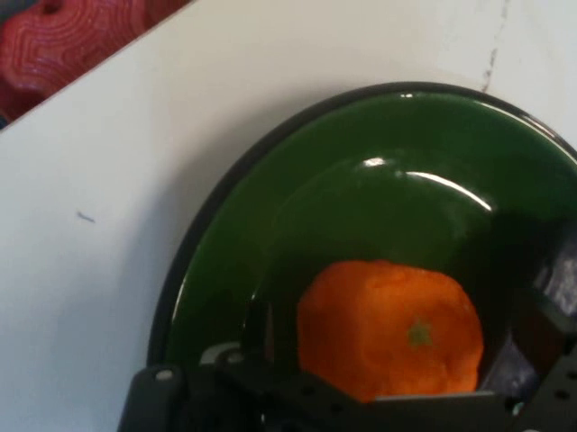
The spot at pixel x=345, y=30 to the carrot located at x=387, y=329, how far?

13.9 cm.

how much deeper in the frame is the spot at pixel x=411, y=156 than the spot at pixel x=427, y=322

5.0 cm.

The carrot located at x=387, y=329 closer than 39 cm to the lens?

Yes.

